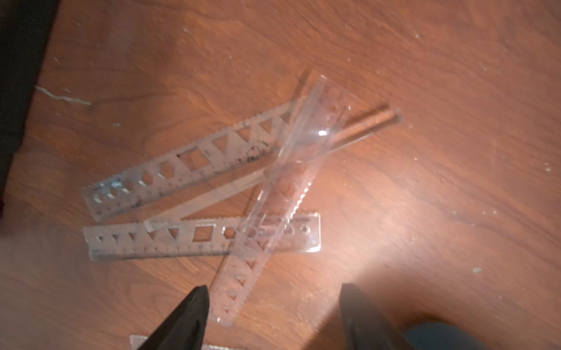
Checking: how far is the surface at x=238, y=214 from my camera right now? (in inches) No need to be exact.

7 in

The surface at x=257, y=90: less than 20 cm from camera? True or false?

true

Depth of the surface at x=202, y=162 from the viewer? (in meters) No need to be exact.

0.17 m

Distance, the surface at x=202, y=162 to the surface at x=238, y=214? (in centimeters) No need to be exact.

5 cm

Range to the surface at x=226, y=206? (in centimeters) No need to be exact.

17 cm

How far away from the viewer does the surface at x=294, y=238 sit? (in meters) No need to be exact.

0.17 m

